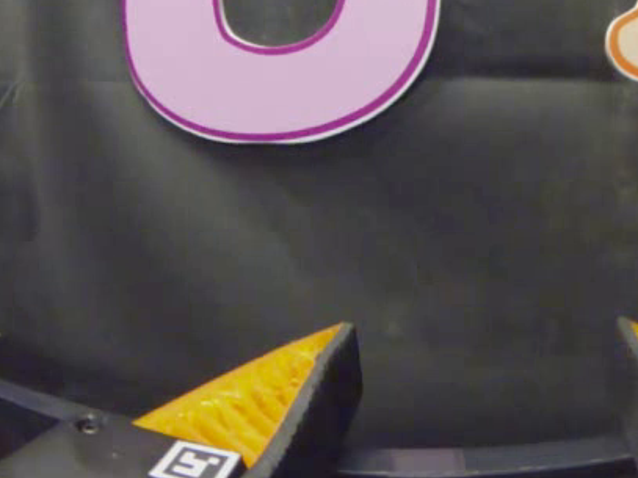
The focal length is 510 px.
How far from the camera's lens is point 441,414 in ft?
1.189

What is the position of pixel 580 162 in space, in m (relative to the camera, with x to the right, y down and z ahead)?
(0.154, -0.050, 0.272)

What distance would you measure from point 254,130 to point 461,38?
146 mm

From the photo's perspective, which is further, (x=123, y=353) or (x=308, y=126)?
(x=123, y=353)

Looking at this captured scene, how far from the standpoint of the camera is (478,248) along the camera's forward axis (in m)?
0.309

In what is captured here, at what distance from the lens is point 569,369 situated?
0.323 meters

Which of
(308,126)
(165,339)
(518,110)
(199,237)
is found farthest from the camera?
(165,339)

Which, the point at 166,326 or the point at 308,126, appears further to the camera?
the point at 166,326

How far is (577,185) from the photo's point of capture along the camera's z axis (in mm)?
278

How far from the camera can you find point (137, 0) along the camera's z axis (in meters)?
0.325

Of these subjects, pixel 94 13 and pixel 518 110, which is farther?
pixel 94 13

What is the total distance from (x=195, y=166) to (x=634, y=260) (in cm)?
30.1

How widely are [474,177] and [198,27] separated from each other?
216 millimetres

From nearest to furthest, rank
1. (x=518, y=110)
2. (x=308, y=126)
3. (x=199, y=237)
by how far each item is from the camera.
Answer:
(x=518, y=110) → (x=308, y=126) → (x=199, y=237)

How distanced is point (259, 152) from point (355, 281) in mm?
113

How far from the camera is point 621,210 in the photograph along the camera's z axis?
27.5cm

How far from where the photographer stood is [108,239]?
1.295ft

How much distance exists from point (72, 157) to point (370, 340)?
28.0 centimetres

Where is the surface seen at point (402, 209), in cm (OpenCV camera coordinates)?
(5.1, -2.1, 31.4)

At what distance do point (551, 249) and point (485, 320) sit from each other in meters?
0.071

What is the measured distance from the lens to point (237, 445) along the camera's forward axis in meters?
0.095

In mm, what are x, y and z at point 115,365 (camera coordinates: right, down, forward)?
(-199, 140, 442)

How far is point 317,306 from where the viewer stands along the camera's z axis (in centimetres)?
35.6
